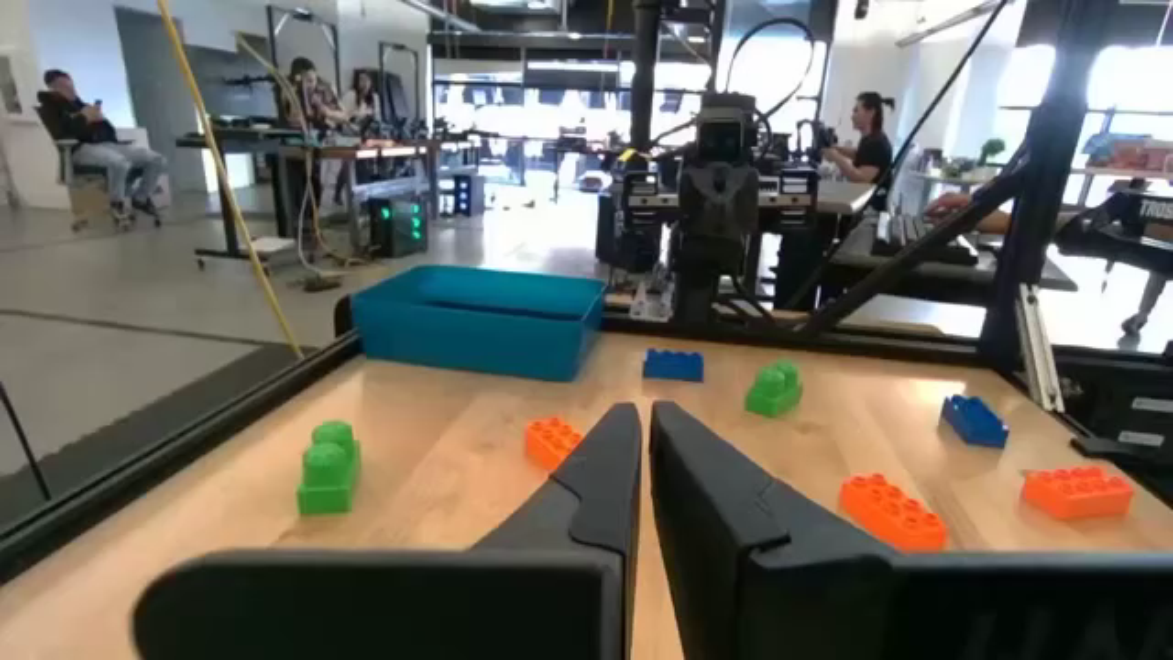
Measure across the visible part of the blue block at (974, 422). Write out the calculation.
Actual size: about 5.9 cm
Opposite edges: (951, 399), (1000, 448)
Apparent size = sqrt((1000 - 951)^2 + (448 - 399)^2) = 69 px
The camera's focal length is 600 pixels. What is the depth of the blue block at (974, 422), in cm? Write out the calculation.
Depth = focal length * actual size / apparent size = 600 * 5.9 / 69 = 51.3 cm
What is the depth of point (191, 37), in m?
4.25
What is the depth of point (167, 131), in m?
4.92
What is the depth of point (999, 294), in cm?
68.3
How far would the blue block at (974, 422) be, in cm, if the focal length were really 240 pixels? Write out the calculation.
Depth = focal length * actual size / apparent size = 240 * 5.9 / 69 = 20.5 cm
